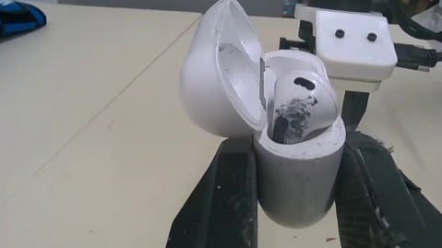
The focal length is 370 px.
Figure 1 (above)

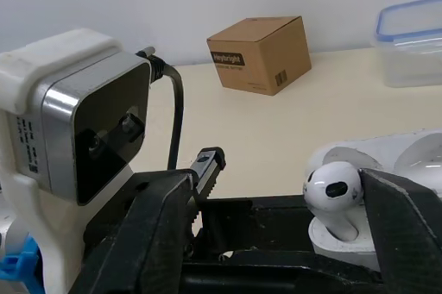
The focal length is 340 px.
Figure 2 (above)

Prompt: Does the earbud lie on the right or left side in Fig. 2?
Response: right

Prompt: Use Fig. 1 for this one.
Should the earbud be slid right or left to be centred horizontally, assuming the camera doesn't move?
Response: left

